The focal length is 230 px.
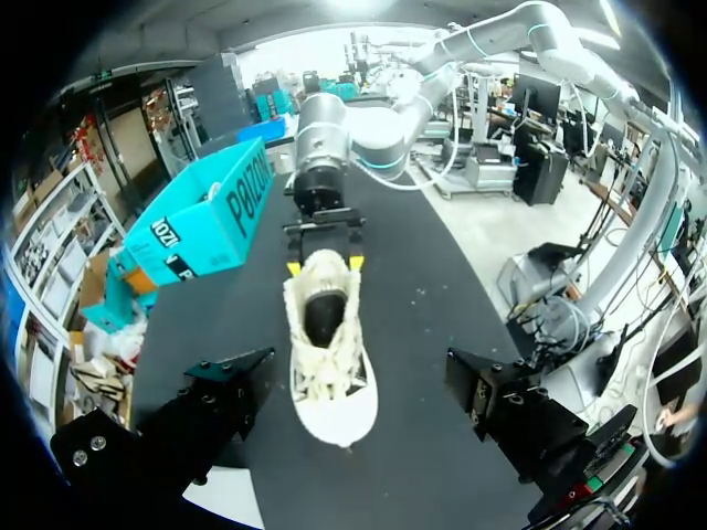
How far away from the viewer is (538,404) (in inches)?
1.98

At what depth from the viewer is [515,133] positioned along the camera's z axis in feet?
5.081

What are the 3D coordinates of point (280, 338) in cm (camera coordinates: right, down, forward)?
(-11.7, 9.8, 31.8)

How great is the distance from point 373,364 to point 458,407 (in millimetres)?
123

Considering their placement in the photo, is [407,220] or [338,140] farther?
[407,220]

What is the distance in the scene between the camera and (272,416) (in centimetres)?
24.1

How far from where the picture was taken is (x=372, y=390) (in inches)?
8.81

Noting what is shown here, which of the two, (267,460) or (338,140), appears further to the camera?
(338,140)

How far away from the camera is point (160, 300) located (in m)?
0.389

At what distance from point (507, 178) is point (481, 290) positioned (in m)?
1.947

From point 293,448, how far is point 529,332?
107.7cm

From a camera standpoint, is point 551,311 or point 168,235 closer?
point 168,235

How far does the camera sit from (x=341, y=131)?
0.370 metres

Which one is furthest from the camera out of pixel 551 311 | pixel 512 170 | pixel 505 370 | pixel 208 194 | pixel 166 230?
pixel 512 170

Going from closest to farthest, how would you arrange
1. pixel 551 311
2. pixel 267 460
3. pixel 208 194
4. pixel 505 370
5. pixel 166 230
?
pixel 505 370 → pixel 267 460 → pixel 166 230 → pixel 208 194 → pixel 551 311

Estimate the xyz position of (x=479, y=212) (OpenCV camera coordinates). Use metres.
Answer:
(0.950, -0.468, 1.642)

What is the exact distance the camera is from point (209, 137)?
48.68 inches

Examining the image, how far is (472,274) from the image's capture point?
358 mm

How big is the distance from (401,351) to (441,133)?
321.4 cm

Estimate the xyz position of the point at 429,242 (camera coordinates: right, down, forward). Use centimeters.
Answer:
(12.8, -5.4, 41.9)

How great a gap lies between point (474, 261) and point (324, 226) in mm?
1219

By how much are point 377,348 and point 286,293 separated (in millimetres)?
138

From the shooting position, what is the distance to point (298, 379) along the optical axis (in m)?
0.219
